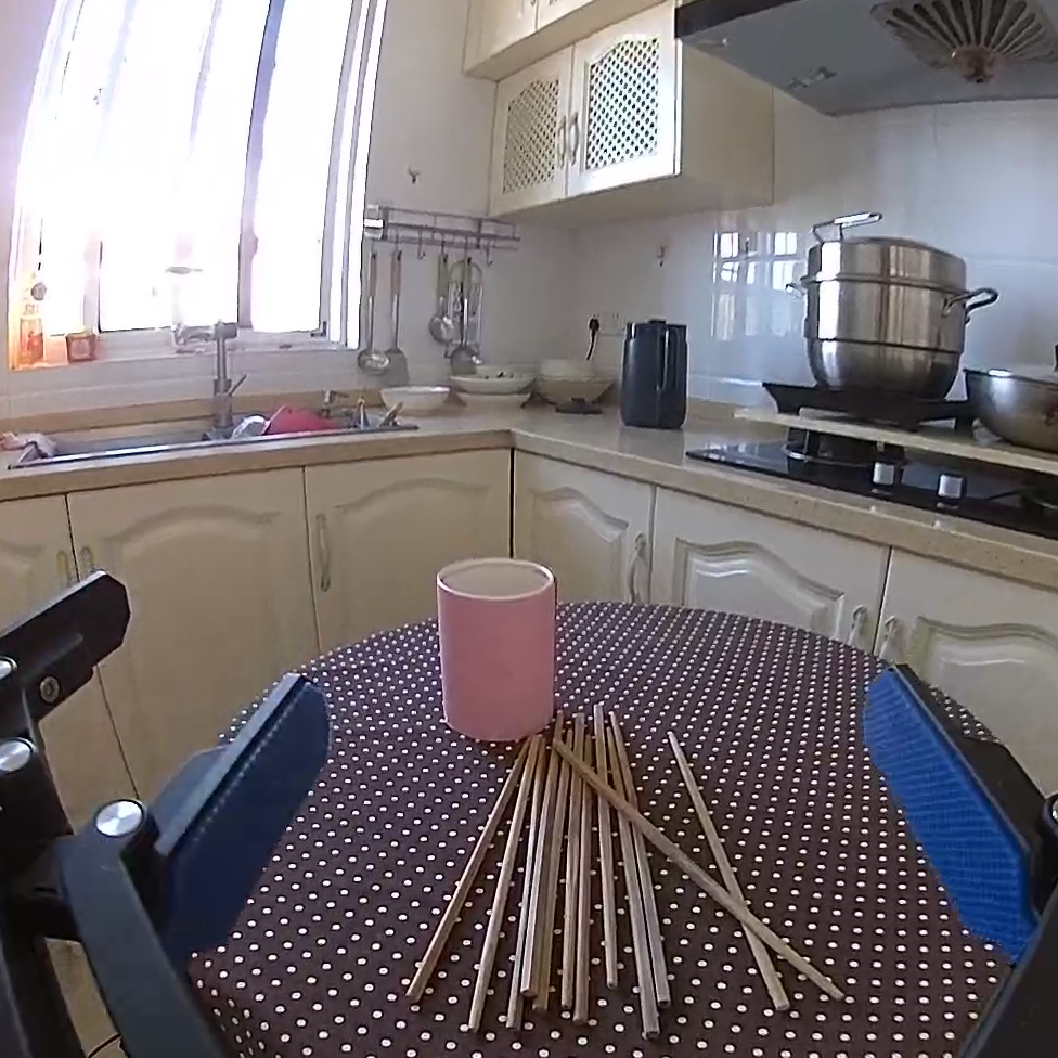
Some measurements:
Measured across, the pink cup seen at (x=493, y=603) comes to 77 mm.
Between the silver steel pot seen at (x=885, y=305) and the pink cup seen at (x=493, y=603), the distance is 797 mm.
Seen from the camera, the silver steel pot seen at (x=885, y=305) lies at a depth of 925 mm.
